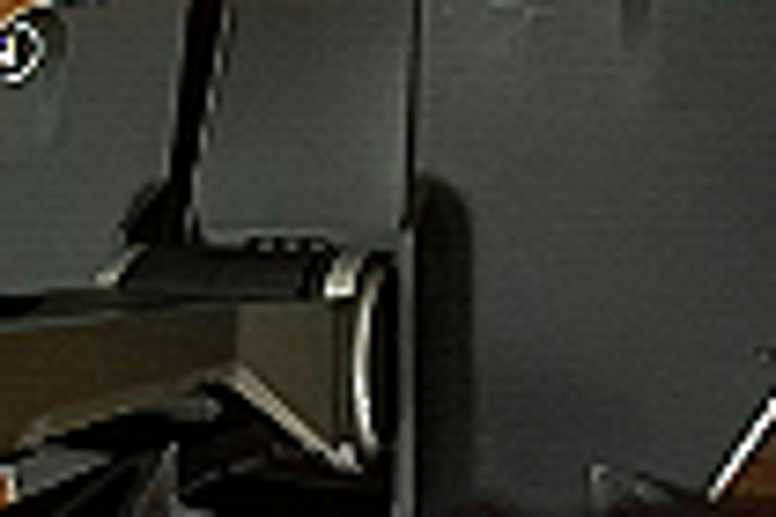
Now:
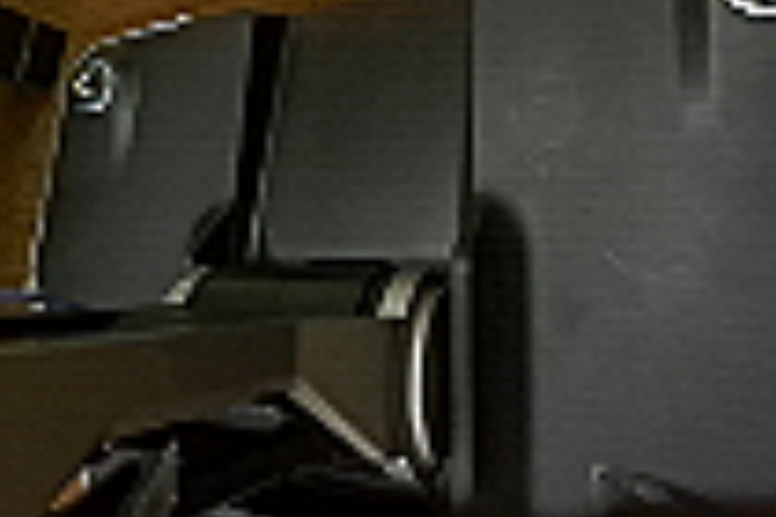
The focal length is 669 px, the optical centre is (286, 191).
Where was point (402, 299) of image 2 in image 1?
[349, 275]
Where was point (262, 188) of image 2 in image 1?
[199, 164]
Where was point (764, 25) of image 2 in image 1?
[707, 4]
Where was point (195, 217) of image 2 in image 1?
[129, 194]
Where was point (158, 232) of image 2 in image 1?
[88, 210]
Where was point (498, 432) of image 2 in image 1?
[440, 415]
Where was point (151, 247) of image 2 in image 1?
[80, 226]
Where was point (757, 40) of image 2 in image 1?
[700, 18]
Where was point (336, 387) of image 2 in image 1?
[273, 376]
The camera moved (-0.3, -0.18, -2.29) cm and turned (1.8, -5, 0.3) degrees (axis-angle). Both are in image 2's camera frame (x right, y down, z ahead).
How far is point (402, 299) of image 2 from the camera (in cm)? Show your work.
Match in image 1: (349, 275)
Lens distortion: small
With the camera's turn undone = (349, 275) rotated by (-1.8, 5, -0.3) degrees = (409, 297)
Parallax in x = 409 - 402 = 7 px, too small to triangulate
Estimated depth ≈ 36.5 cm
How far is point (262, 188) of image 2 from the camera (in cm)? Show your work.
Match in image 1: (199, 164)
Lens distortion: small
With the camera's turn undone = (199, 164) rotated by (-1.8, 5, -0.3) degrees = (258, 185)
Parallax in x = 258 - 262 = -4 px, too small to triangulate
Estimated depth ≈ 56.7 cm
